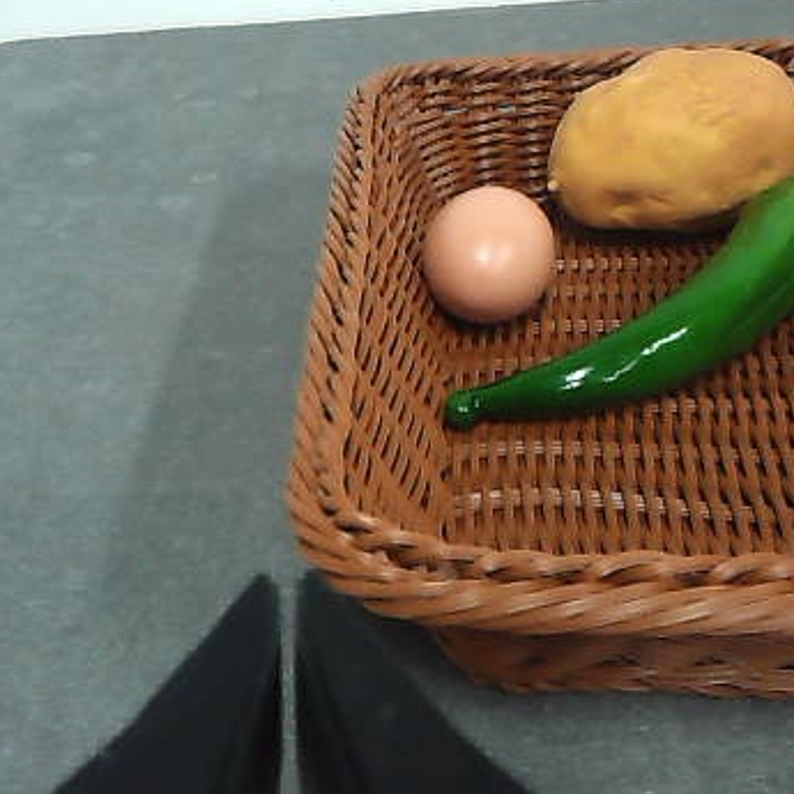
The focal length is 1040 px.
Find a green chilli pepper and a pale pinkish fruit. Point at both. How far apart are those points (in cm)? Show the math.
Green chilli pepper: at (675, 325), depth ~ 30.5 cm
Pale pinkish fruit: at (491, 252), depth ~ 33.2 cm
Offset in the image plane ~ 5.4 cm
Depth offset = 33.2 - 30.5 = 2.7 cm
Total distance = sqrt(offset in the image plane**2 + depth offset**2) = sqrt(5.4**2 + 2.7**2) = 6.0 cm
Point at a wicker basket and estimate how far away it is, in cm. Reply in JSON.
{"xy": [640, 594], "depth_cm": 19.0}
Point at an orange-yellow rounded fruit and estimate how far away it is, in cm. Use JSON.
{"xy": [680, 139], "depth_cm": 35.2}
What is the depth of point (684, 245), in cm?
38.5
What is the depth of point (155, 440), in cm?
33.6
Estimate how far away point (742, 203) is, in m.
0.367
